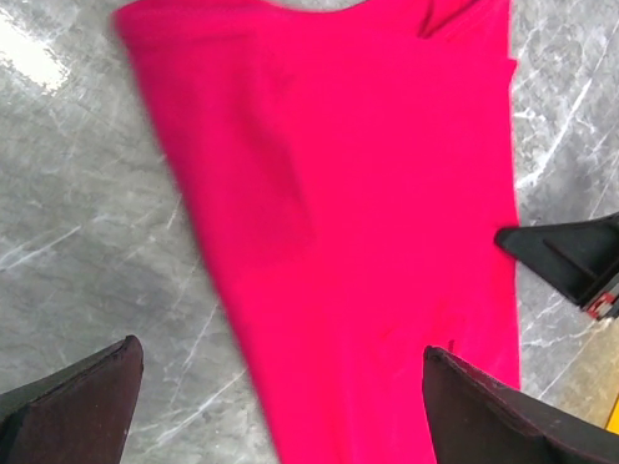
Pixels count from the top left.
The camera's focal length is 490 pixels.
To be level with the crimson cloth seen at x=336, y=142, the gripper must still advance 17 centimetres.
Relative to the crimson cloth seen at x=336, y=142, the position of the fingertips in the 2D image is lower.
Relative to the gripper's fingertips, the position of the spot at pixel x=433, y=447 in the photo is lower.
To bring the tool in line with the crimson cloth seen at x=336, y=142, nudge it right.
